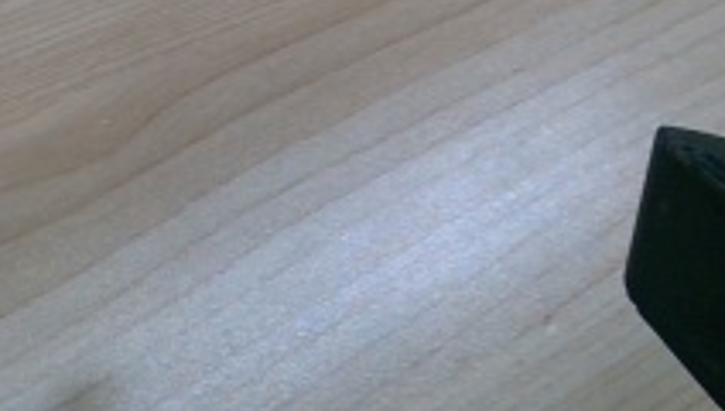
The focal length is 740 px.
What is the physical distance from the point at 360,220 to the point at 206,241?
0.098 feet

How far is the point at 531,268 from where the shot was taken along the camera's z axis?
146 mm

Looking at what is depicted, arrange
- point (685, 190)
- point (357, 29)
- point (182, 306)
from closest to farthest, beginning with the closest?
point (685, 190), point (182, 306), point (357, 29)

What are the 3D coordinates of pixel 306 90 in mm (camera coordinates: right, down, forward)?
(-12, -25, 158)

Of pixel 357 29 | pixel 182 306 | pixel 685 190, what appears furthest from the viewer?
pixel 357 29

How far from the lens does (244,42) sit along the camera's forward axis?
16.3 cm

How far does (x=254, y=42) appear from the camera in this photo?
16.3cm

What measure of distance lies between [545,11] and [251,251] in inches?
3.58

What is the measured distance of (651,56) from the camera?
0.17 m

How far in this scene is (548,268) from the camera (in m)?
0.15

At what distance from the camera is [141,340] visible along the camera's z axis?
0.13 m

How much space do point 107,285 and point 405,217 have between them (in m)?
0.06

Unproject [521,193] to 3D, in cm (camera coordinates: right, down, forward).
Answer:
(3.1, -0.3, 15.4)

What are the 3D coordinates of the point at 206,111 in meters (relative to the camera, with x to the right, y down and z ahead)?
(-0.033, -0.020, 0.153)

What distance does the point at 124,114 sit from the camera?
0.15 m

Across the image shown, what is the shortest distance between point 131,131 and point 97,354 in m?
0.05

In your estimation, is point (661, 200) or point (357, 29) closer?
point (661, 200)

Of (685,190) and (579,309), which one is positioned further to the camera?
(579,309)

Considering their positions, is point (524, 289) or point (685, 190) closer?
point (685, 190)

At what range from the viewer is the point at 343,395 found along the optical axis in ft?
0.43

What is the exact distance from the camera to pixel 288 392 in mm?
129

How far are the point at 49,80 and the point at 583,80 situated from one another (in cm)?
11.6

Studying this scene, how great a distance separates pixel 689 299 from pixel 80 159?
10.9cm
